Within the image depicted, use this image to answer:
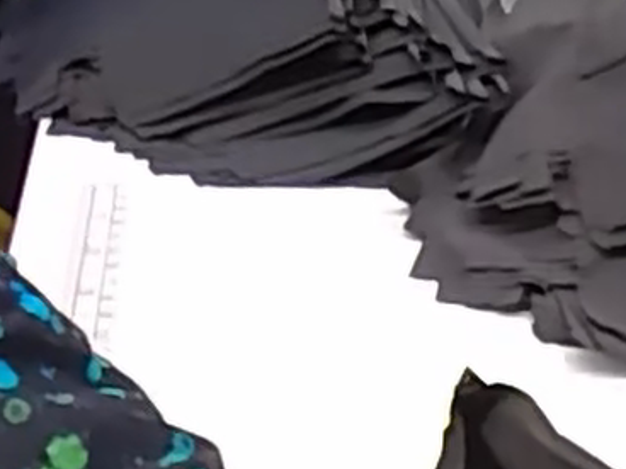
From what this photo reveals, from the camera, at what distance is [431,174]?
0.516m

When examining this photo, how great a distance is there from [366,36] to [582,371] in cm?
20.9

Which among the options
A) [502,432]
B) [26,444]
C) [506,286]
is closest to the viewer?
[26,444]

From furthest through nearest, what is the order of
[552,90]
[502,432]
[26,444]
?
1. [552,90]
2. [502,432]
3. [26,444]

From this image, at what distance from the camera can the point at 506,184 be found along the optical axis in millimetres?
497

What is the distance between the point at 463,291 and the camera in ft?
1.547

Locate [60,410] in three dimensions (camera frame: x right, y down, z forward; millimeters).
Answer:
(-65, 46, 320)

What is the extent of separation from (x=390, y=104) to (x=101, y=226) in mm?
142

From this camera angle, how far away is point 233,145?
552 mm

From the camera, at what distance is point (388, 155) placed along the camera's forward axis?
1.756ft

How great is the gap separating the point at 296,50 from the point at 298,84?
0.017 m

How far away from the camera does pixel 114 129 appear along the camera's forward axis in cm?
56.4

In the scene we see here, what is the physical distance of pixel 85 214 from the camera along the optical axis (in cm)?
52.3

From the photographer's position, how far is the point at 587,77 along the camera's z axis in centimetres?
51.7

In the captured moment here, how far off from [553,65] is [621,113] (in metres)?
0.057

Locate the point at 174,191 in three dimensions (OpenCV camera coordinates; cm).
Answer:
(-6.1, -2.0, 53.7)

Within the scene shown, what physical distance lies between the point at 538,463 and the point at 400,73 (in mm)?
264

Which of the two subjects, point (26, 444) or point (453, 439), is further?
point (453, 439)

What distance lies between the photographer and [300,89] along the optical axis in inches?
22.08

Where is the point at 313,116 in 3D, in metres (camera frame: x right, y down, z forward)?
(0.001, -0.056, 0.556)

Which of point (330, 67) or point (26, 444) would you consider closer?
point (26, 444)

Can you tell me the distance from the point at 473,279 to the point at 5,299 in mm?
193
